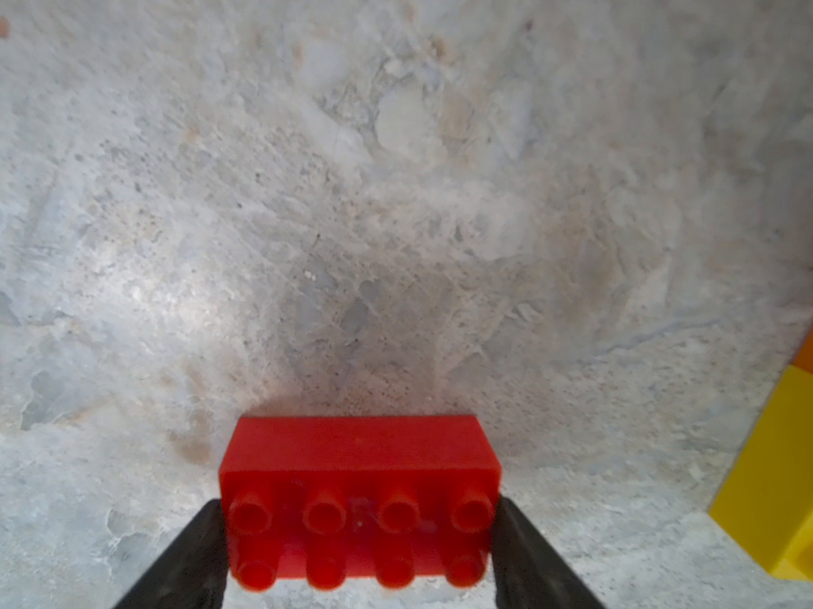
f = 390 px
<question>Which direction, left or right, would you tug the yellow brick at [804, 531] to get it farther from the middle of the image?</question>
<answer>Right.</answer>
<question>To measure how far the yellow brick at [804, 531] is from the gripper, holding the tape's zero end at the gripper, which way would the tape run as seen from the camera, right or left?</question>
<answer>Right.</answer>
